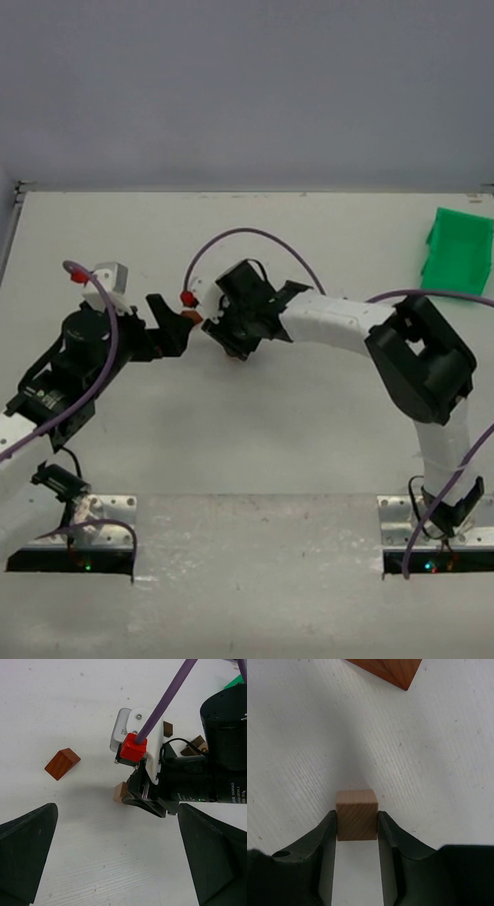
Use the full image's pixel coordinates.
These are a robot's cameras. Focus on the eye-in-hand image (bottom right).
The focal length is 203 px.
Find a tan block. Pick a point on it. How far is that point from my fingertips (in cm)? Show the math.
Where the fingertips would meet: pixel (358, 810), depth ≈ 14.9 cm
Tan block: pixel (356, 808), depth ≈ 13.9 cm
Forward = object depth - fingertip depth = 13.9 - 14.9 = -1.0 cm
Right of the fingertips ≈ -0.1 cm
Down from the fingertips ≈ -0.2 cm
Total distance = √(forward² + right² + down²) = √((-1.0)² + (-0.1)² + (-0.2)²) = 1.0 cm
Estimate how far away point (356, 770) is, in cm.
17.0
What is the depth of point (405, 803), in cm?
17.8
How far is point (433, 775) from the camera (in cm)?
17.4
